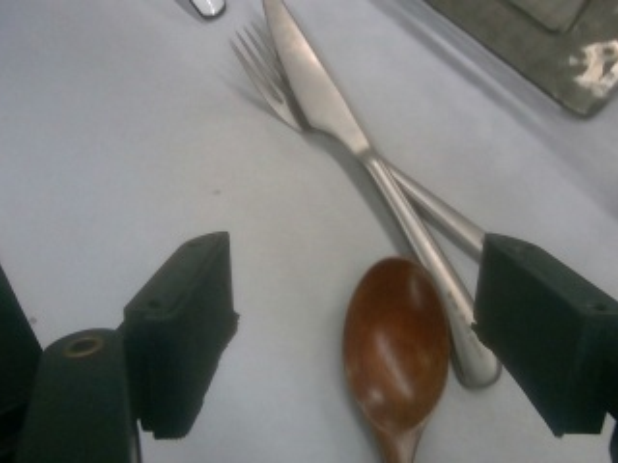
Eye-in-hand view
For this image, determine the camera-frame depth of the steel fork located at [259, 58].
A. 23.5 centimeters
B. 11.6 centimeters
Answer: A
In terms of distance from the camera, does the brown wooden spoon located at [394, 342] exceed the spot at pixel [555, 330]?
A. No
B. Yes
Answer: B
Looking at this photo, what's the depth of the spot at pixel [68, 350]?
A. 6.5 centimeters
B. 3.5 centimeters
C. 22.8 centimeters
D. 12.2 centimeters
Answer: A
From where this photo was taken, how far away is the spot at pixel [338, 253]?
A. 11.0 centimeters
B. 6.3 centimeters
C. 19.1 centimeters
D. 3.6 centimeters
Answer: C
